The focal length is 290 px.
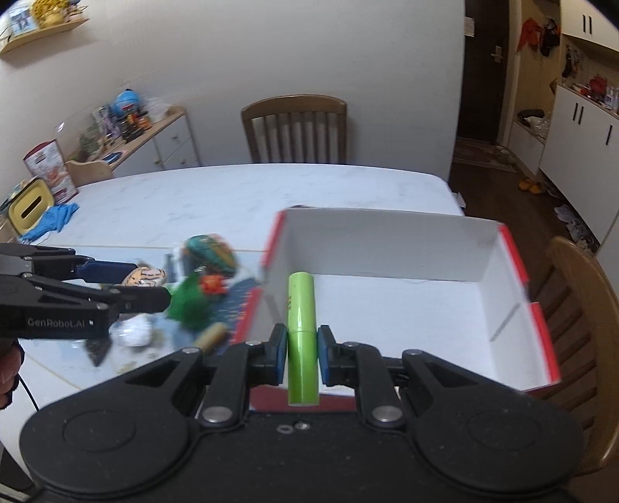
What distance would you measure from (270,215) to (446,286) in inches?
12.48

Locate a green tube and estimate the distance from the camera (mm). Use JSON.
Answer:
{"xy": [302, 337], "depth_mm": 134}

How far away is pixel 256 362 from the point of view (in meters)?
0.093

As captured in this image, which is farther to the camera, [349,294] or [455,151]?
[455,151]

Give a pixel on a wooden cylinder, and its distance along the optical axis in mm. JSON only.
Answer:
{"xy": [211, 337], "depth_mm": 319}

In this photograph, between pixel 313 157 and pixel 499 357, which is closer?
pixel 499 357

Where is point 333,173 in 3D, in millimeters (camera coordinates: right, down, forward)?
(62, -193, 592)

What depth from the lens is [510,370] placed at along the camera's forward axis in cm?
23.2

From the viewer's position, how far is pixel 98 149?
88.3cm

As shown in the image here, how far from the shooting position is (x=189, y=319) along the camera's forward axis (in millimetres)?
334

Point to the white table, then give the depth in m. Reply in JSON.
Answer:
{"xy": [232, 194], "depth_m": 0.573}

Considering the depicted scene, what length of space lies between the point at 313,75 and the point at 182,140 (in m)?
0.666

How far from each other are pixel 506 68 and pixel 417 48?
1.993 m

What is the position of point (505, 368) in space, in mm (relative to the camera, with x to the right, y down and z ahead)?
(220, 114, 244)

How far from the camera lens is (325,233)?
34.7 centimetres

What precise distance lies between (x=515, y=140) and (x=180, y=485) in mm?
3098

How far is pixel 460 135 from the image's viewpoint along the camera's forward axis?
92.65 inches

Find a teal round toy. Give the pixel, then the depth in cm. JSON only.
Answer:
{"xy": [211, 252], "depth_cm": 38.7}

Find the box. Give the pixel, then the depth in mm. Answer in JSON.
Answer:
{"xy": [387, 240], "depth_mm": 339}

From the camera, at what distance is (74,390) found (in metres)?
0.283

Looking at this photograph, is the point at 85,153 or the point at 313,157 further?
the point at 313,157

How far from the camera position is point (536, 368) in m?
0.184
